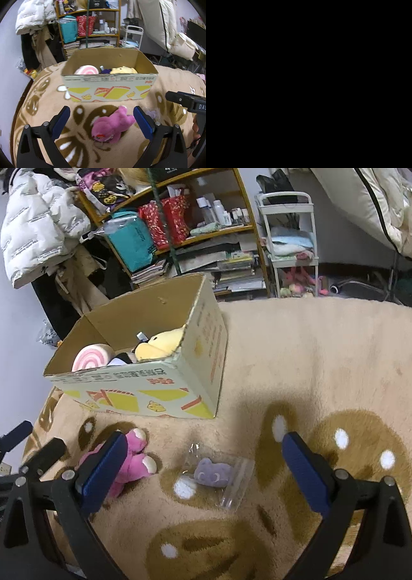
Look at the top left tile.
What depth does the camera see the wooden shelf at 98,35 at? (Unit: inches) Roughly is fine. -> about 31 in
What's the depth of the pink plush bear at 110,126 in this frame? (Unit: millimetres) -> about 160 mm
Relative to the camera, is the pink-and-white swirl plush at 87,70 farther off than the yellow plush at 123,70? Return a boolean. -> false
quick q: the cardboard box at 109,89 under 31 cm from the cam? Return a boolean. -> true
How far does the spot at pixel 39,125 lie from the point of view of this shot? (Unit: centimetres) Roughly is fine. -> about 17 cm
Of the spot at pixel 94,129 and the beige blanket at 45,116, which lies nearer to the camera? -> the spot at pixel 94,129
